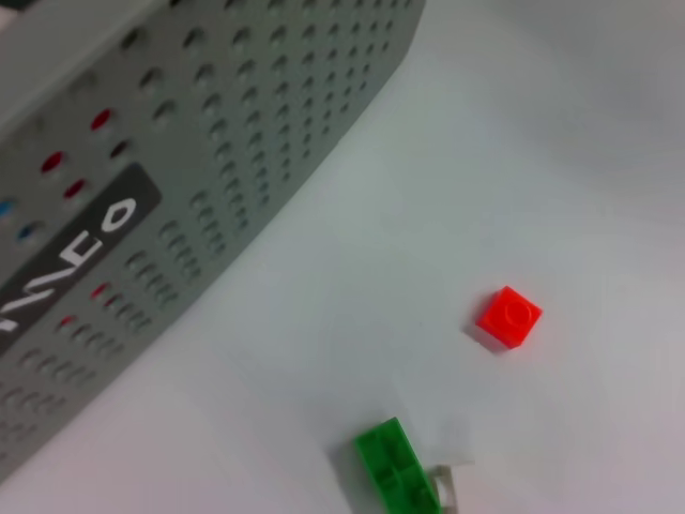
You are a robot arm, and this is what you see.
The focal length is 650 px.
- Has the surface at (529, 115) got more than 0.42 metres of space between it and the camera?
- no
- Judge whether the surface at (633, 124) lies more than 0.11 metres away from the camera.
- yes
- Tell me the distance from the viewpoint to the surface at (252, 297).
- 0.231 metres
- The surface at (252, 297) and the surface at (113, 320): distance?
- 0.070 metres
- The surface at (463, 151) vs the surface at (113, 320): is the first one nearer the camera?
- no
